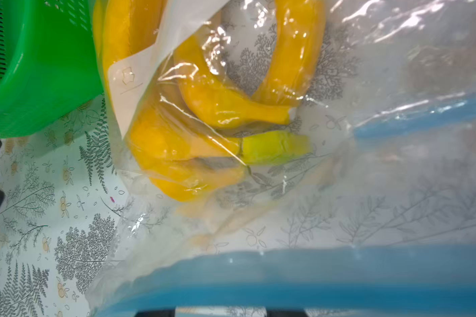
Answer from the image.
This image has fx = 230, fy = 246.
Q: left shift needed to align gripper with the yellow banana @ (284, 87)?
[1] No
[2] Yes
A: [1] No
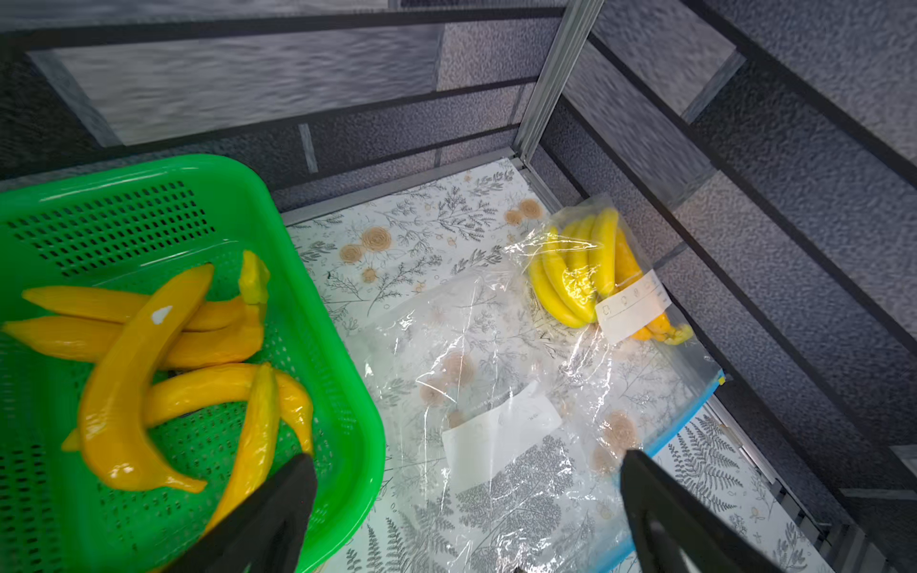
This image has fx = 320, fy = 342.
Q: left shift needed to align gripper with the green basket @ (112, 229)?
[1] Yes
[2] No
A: [1] Yes
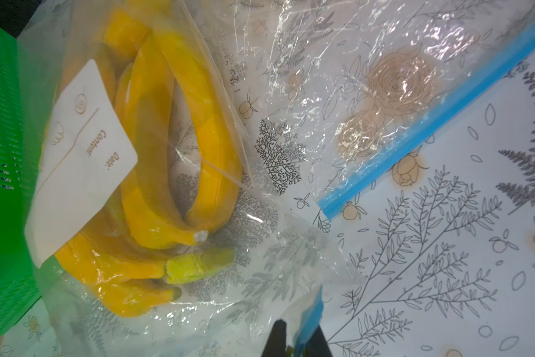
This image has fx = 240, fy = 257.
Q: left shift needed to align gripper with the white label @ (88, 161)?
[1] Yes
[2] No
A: [1] Yes
